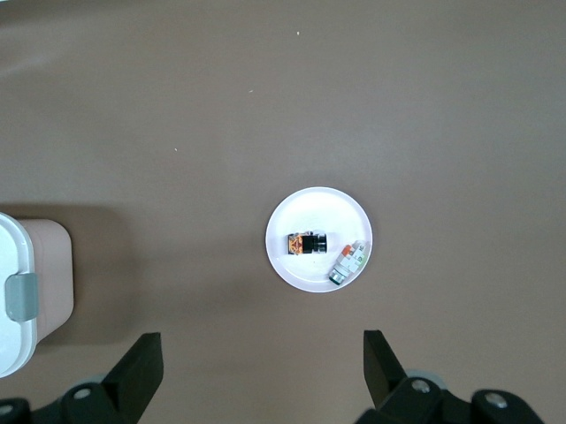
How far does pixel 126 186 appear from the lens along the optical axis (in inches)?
24.01

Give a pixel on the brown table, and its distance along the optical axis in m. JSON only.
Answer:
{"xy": [178, 106], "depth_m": 0.601}

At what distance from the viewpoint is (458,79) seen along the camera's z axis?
0.59m

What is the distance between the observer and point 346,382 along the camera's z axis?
0.62m

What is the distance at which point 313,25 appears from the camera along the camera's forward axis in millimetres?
589

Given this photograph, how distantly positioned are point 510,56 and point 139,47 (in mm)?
647

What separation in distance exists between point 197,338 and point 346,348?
27.1 cm

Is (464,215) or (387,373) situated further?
(464,215)

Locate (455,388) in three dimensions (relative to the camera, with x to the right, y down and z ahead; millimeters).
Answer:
(312, 321, 621)

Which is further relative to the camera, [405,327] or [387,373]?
[405,327]

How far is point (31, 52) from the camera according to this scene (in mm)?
599

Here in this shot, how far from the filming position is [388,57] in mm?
590

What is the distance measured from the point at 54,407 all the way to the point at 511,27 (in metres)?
0.77

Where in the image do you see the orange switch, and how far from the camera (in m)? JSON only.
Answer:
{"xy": [305, 243], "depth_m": 0.582}

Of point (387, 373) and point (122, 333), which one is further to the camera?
point (122, 333)

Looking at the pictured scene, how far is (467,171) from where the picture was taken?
0.60m

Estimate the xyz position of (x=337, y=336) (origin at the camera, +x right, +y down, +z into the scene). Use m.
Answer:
(0.095, 0.224, 0.619)

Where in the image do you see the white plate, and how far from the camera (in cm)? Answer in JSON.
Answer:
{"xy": [318, 206], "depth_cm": 60.4}

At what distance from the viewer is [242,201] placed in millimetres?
609

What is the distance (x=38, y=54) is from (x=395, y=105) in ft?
2.09
